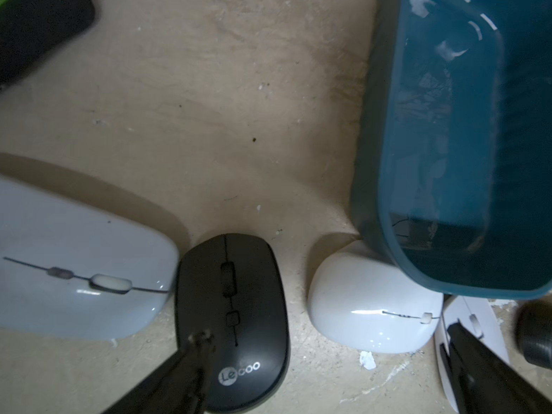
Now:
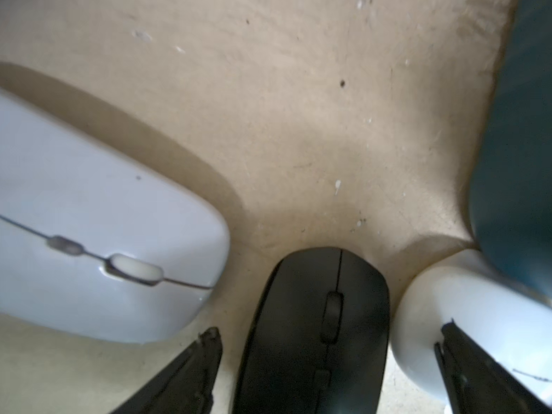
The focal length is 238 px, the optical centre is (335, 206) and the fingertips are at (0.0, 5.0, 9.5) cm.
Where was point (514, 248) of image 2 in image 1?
[374, 236]
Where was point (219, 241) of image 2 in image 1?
[170, 257]
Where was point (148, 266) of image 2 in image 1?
[120, 280]
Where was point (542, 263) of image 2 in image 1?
[384, 243]
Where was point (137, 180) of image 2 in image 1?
[106, 224]
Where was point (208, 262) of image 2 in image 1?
[162, 272]
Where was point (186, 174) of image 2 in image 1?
[141, 214]
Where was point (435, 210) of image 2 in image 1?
[331, 216]
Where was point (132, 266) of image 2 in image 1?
[108, 282]
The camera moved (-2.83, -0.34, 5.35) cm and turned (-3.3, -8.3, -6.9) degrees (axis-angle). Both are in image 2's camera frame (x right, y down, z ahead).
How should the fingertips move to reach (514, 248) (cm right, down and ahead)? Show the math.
Match in image 1: (374, 236)
Lens distortion: small
With the camera's turn undone = (374, 236) rotated by (3.3, 8.3, 6.9) degrees = (407, 230)
Parallax in x = 407 - 514 = -107 px
Pixels from centre = 407 - 335 = 72 px
Depth = (focal length * move right - pixels from centre * move ahead) / parallax = (238 * (-2.83) - 72 * 5.35) / (-107) = (-673.54 - 385.2) / (-107) = -1058.74 / (-107) = 9.9 cm
Right of the camera = (x - centre x) * depth / focal length = (514 - 335) * 9.9 / 238 = 7.4 cm
Down from the camera = (y - centre y) * depth / focal length = (248 - 206) * 9.9 / 238 = 1.7 cm
Offset = (right, down, depth) - fingertips = (7.4, 1.7, 9.9) - (0.0, 5.0, 9.5) = (7.4, -3.3, 0.4) cm
Between the fingers? no
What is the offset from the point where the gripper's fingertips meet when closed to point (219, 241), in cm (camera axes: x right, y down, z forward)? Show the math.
Match in image 1: (170, 257)
Lens distortion: small, but non-square pixels can throw off triangulation
Depth: about 8.9 cm
Right of the camera = (x - centre x) * depth / focal length = (219 - 335) * 8.9 / 238 = -4.3 cm
Down from the camera = (y - centre y) * depth / focal length = (241 - 206) * 8.9 / 238 = 1.3 cm
Offset = (right, down, depth) - fingertips = (-4.3, 1.3, 8.9) - (0.0, 5.0, 9.5) = (-4.3, -3.7, -0.6) cm
Between the fingers? no
